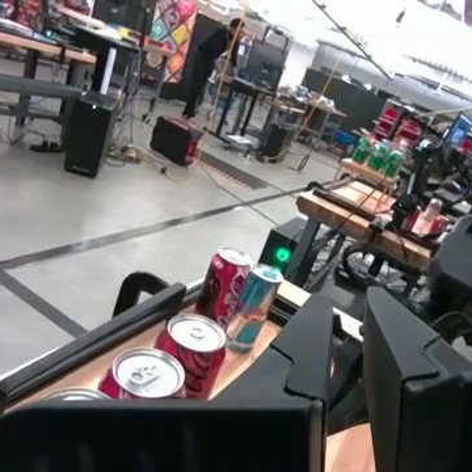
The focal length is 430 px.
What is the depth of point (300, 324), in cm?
8.4
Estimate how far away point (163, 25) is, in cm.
496.7
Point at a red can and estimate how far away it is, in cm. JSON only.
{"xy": [193, 338], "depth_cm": 38.3}
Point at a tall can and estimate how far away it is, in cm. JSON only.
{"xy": [262, 282], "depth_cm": 63.2}
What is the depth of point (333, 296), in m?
2.767
